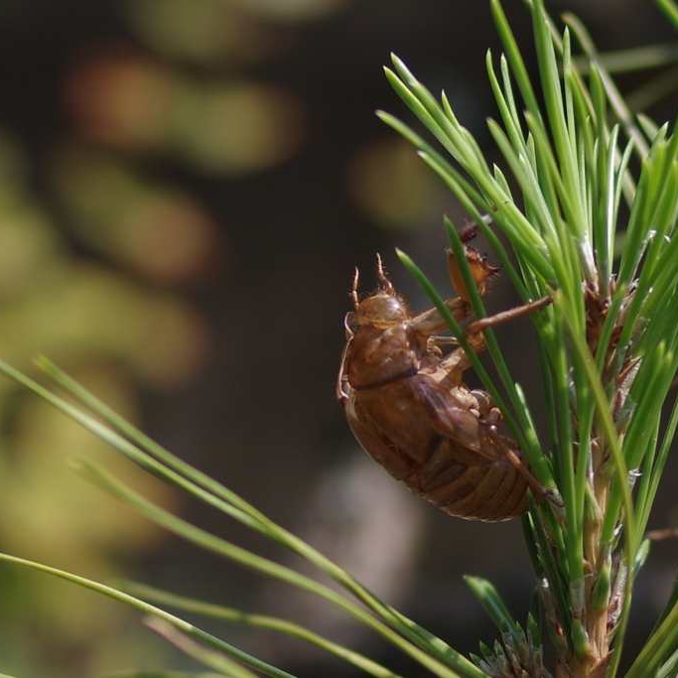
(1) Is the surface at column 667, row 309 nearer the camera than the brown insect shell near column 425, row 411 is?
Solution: Yes
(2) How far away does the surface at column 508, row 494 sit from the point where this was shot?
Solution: 9.8 cm
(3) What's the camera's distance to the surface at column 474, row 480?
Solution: 10.3 cm
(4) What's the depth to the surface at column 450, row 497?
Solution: 10.7 cm
